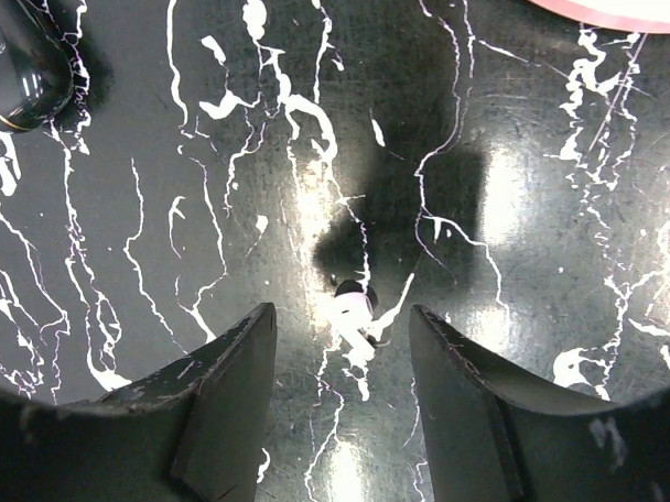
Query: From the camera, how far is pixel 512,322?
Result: ~170mm
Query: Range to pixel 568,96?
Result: ~144mm
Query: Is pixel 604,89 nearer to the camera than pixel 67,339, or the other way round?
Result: Pixel 604,89
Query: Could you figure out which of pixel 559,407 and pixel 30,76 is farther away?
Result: Pixel 30,76
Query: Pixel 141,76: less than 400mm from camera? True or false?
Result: True
